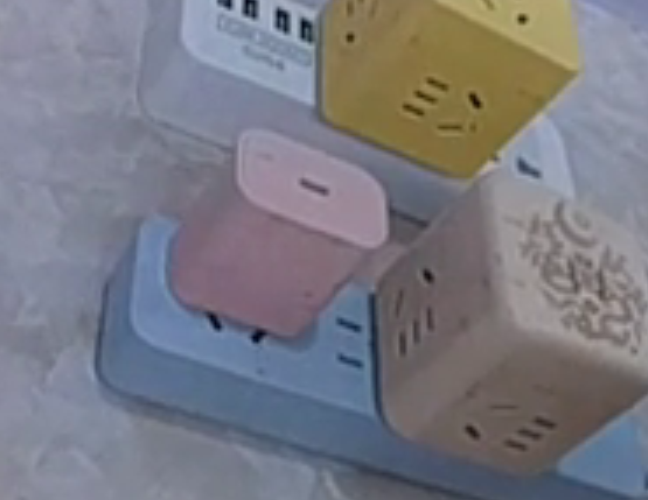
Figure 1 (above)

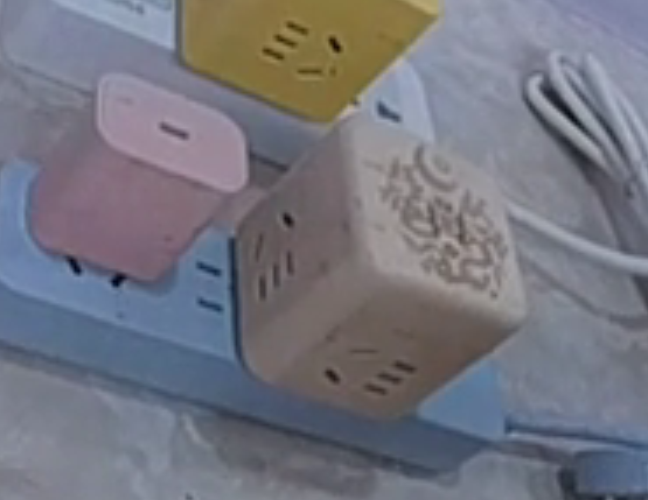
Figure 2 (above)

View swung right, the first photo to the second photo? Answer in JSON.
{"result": "yes"}

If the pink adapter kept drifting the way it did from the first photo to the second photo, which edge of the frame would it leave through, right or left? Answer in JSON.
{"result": "left"}

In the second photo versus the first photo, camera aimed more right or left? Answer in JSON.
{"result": "right"}

